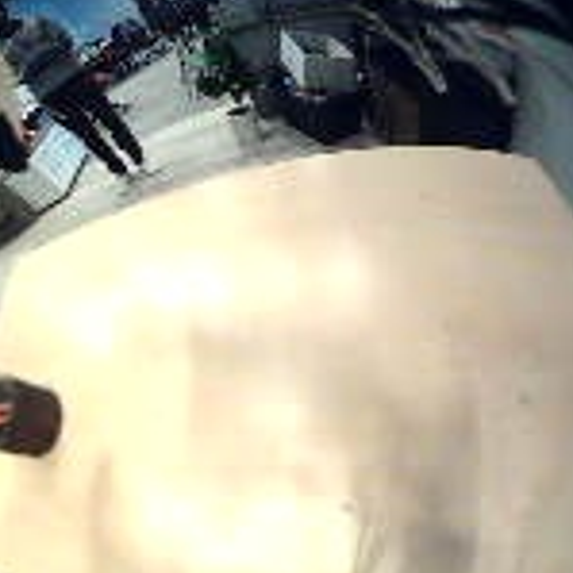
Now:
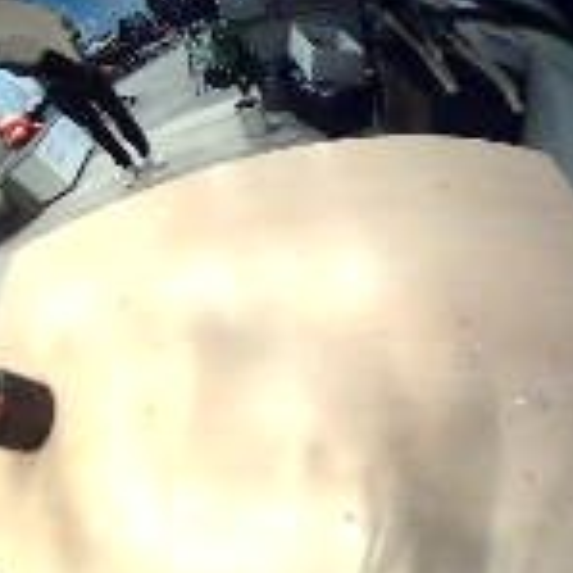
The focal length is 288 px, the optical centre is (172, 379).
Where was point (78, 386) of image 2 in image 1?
[80, 392]
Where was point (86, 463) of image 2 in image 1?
[92, 467]
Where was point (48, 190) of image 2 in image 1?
[42, 198]
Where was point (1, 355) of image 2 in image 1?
[6, 363]
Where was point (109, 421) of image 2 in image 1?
[114, 426]
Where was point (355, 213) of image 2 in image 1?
[347, 222]
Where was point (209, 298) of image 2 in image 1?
[208, 306]
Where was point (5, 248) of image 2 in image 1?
[1, 256]
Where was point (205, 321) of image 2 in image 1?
[205, 328]
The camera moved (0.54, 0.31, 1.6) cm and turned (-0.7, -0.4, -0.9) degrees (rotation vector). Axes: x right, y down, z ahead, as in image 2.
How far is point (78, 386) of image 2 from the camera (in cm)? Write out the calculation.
Match in image 1: (80, 392)
Lens distortion: small
Without the rotation = (80, 392) rotated by (0.7, 0.4, 0.9) degrees = (82, 387)
Disparity in x = 82 - 78 = 4 px, too small to triangulate
Estimated depth ≈ 41.8 cm
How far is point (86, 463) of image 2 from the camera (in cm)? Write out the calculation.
Match in image 1: (92, 467)
Lens distortion: small
Without the rotation = (92, 467) rotated by (0.7, 0.4, 0.9) degrees = (93, 462)
Disparity in x = 93 - 86 = 7 px, too small to triangulate
Estimated depth ≈ 37.1 cm
